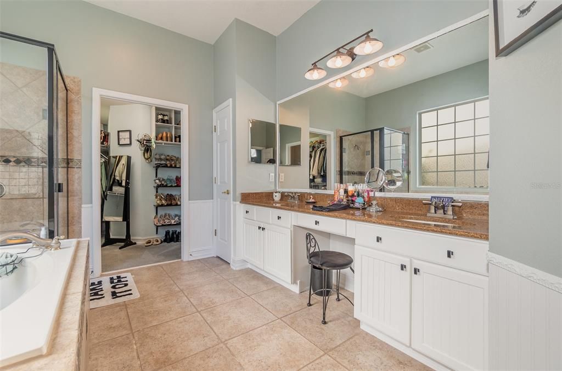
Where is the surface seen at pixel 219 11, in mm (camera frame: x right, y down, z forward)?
(-733, -2087, 2875)

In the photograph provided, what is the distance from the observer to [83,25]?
2.70 metres

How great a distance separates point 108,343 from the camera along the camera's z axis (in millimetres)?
1628

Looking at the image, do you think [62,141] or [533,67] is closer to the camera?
[533,67]

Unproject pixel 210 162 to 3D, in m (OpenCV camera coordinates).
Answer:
(-1.04, -0.34, 3.55)

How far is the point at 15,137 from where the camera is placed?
2109mm

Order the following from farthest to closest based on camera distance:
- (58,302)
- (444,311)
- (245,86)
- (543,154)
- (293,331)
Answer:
(245,86) > (293,331) > (444,311) > (58,302) > (543,154)

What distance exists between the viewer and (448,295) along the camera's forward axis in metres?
1.26

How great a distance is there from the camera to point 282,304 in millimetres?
2131

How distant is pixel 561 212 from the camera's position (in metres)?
0.67

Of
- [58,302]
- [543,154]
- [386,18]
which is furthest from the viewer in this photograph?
[386,18]

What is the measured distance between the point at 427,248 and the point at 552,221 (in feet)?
2.26

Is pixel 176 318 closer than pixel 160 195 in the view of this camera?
Yes

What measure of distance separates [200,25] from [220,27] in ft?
0.85

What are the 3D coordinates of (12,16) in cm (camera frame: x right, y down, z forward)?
(-261, -164, 234)

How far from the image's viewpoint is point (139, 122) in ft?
14.3

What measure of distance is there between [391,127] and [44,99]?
3045 mm

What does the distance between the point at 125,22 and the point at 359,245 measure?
12.0ft

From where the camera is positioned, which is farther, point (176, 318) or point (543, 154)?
point (176, 318)

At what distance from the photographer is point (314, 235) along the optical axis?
244 cm

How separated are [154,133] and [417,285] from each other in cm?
446

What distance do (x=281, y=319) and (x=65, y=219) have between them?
243 cm

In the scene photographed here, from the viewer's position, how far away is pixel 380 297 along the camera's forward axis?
5.18 ft
